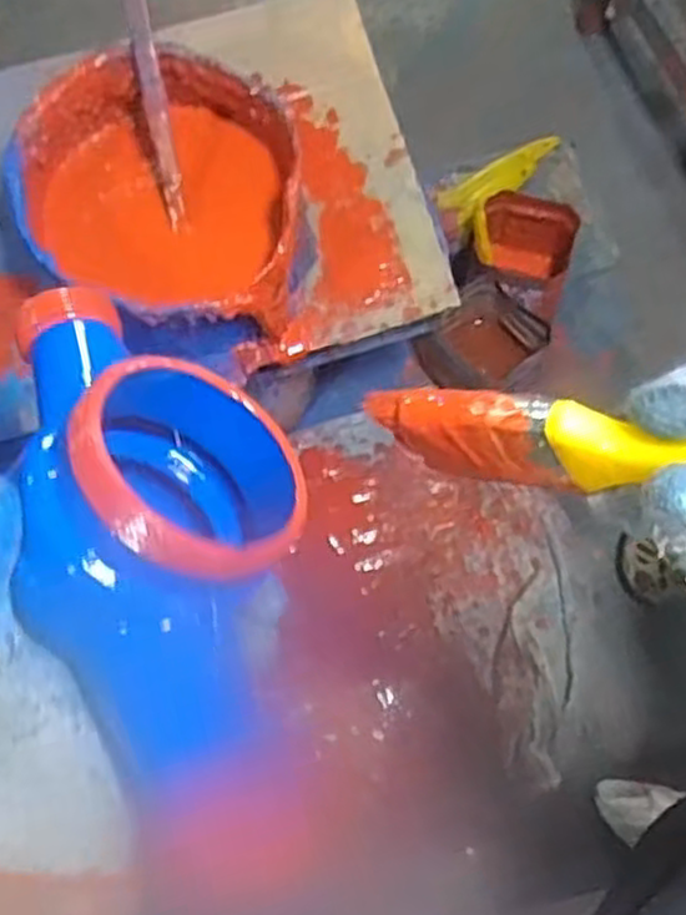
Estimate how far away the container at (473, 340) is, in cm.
80.9
